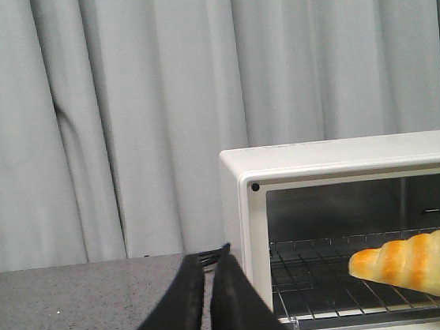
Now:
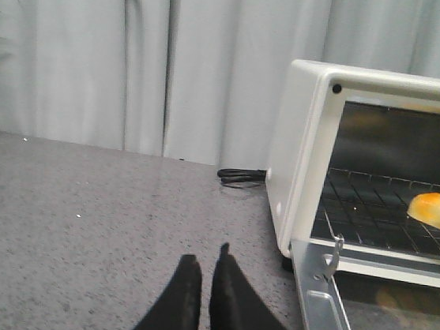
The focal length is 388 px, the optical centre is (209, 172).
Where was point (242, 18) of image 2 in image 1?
[170, 117]
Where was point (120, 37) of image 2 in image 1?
[62, 160]
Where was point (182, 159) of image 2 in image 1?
[146, 256]
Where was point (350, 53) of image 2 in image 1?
[270, 124]
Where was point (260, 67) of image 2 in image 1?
[196, 154]
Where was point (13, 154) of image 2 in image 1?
out of view
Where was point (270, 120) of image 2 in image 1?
[219, 197]
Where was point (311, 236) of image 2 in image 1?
hidden
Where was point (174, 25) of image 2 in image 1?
[109, 137]
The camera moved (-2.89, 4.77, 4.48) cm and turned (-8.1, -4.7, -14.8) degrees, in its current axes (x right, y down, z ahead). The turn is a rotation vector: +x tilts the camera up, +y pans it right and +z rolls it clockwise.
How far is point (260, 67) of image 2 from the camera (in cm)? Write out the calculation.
In image 1: (196, 154)
Lens distortion: small
Without the rotation = (196, 154) rotated by (8.1, 4.7, 14.8) degrees = (240, 100)
Shift in y = 100 - 67 = 33 px
Pixels from centre = 100 - 172 = -72 px
Depth = (focal length × move down - pixels from centre × move ahead) / shift = (388 × 4.77 - (-72) × 4.48) / 33 = (1850.76 - (-322.56)) / 33 = 2173.32 / 33 = 65.9 cm
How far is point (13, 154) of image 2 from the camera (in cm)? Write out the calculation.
In image 1: out of view, so can't triangulate
Estimated depth ≈ 61.5 cm
